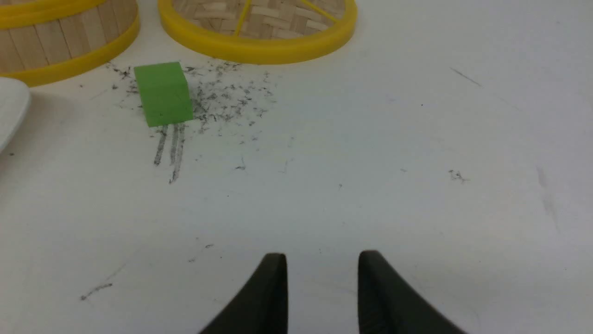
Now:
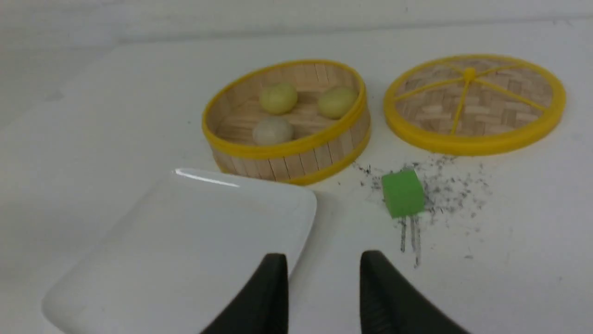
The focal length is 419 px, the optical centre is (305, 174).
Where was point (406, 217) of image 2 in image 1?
[169, 125]
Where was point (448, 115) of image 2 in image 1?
[233, 14]
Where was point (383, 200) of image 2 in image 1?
[141, 106]
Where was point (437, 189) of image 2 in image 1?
[213, 96]
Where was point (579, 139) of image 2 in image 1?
[367, 54]
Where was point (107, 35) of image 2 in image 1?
out of view
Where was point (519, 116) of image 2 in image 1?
[309, 23]
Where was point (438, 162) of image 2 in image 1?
[218, 68]
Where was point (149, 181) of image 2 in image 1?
out of view
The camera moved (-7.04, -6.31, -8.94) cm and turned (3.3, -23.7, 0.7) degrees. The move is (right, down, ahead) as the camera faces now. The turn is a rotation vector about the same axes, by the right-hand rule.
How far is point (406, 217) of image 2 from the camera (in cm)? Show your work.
Match in image 1: (169, 125)
Lens distortion: small
Corrected for the turn = (169, 125) rotated by (-3.3, 23.7, -0.7) degrees = (347, 152)
Parallax in y = 152 - 217 = -65 px
Pixels from centre = 152 - 174 = -22 px
Depth = (focal length * move down - pixels from centre * move ahead) / parallax = (419 * (-6.31) - (-22) * (-8.94)) / (-65) = (-2643.89 - 196.68) / (-65) = -2840.57 / (-65) = 43.7 cm
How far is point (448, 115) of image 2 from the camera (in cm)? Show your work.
Match in image 1: (233, 14)
Lens distortion: small
Corrected for the turn = (233, 14) rotated by (-3.3, 23.7, -0.7) degrees = (407, 39)
Parallax in y = 39 - 115 = -76 px
Pixels from centre = 39 - 174 = -135 px
Depth = (focal length * move down - pixels from centre * move ahead) / parallax = (419 * (-6.31) - (-135) * (-8.94)) / (-76) = (-2643.89 - 1206.9) / (-76) = -3850.79 / (-76) = 50.7 cm
